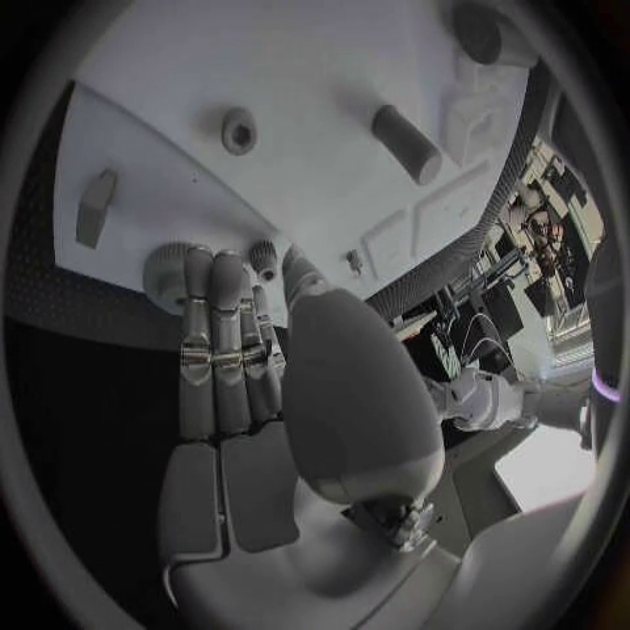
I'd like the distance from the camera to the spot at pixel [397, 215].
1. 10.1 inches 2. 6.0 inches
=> 2
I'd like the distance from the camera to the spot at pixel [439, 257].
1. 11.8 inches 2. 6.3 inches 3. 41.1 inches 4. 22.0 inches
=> 1
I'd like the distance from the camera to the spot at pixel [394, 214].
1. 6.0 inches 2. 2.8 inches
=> 1
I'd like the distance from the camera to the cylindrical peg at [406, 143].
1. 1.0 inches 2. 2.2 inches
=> 2
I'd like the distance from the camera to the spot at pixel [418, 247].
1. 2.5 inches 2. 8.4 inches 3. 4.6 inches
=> 2
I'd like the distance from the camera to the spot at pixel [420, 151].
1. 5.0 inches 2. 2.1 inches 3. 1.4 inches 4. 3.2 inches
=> 2
